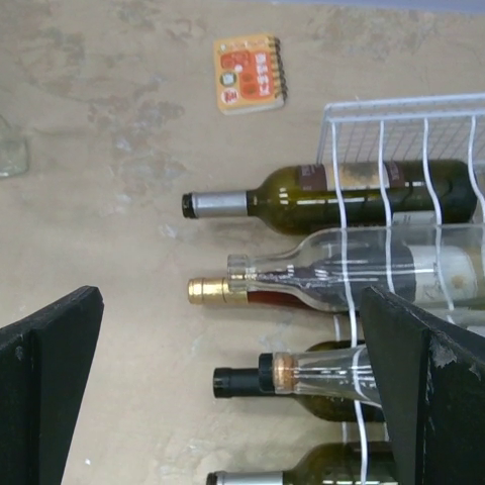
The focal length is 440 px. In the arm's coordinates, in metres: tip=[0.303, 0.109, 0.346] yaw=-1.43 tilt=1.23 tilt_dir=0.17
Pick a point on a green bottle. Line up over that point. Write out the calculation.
Green bottle: at (328, 467)
Where the gripper would land: (261, 367)
Gap right in the image ~ 0.058 m
Gap up in the image ~ -0.089 m
Image right, in the arm's axes = (cos(yaw), sin(yaw)) = (cos(-1.43), sin(-1.43)) = (0.140, -0.990)
Image up, in the arm's axes = (-sin(yaw), cos(yaw)) = (0.990, 0.140)
Move = gap right * image right + gap up * image up = 0.058 * (0.140, -0.990) + (-0.089) * (0.990, 0.140) = (-0.080, -0.070) m
New position = tip + move = (0.303, 0.109) + (-0.080, -0.070) = (0.223, 0.039) m
Length of the move = sqrt((-0.080)**2 + (-0.070)**2) = 0.106 m
Already lined up (within 0.02 m)? 0.106 >= 0.02, so no
